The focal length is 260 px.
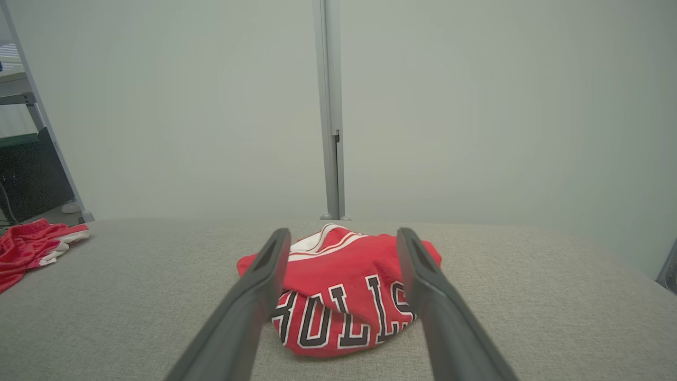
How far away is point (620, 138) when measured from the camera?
1.921ft

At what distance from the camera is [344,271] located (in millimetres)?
218

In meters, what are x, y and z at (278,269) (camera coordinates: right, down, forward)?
(-0.019, 0.019, 0.086)

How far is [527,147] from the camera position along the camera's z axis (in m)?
0.636

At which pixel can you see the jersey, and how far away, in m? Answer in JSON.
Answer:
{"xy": [341, 288], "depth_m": 0.212}

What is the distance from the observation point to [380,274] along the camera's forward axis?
8.81 inches

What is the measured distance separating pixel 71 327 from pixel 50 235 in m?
0.276

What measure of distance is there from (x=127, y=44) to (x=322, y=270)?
3.056ft

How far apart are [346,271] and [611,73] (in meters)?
0.772

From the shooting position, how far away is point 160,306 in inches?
10.92

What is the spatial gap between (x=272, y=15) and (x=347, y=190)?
0.484 m

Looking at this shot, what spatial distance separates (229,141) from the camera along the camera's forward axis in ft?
2.560

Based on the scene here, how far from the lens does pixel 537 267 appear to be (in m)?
0.329

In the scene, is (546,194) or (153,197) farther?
(153,197)

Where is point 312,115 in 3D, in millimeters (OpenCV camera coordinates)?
(-71, -266, 714)

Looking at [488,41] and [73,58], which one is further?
[73,58]

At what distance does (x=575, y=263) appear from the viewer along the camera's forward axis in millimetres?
336

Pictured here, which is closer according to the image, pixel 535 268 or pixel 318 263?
pixel 318 263
